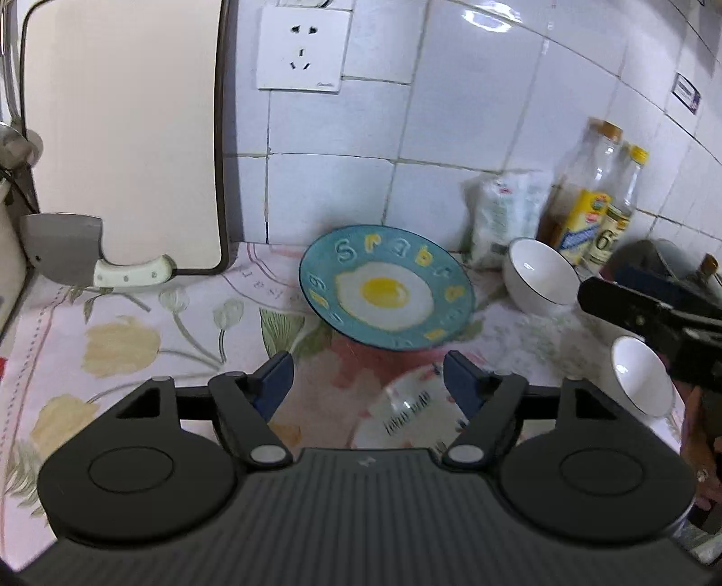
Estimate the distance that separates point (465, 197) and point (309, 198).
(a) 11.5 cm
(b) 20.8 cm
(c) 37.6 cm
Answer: (b) 20.8 cm
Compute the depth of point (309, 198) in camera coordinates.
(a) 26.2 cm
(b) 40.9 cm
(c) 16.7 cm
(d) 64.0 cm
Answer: (b) 40.9 cm
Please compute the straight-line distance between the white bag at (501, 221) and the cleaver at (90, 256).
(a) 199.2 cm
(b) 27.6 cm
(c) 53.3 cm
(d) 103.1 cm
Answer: (c) 53.3 cm
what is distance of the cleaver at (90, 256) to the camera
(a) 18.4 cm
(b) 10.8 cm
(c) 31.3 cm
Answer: (c) 31.3 cm
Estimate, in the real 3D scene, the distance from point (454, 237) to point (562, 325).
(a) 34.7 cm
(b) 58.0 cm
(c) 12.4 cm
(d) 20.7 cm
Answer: (d) 20.7 cm
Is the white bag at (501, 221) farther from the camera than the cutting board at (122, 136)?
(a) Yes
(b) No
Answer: (a) Yes
